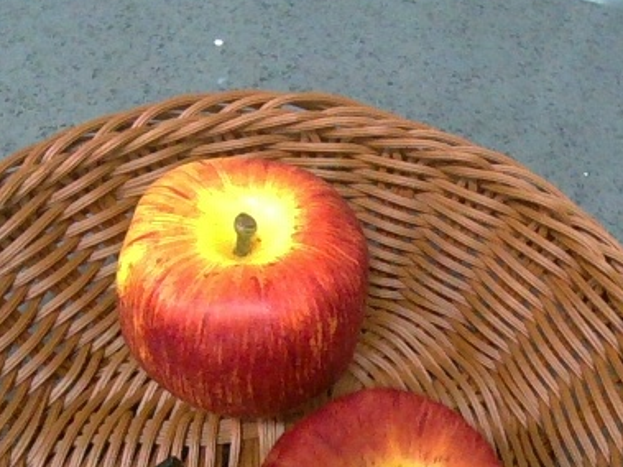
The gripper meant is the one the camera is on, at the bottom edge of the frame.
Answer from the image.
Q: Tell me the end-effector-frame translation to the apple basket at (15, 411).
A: 122 mm to the left, 50 mm down, 79 mm forward.
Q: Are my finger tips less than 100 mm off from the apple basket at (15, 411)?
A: No.
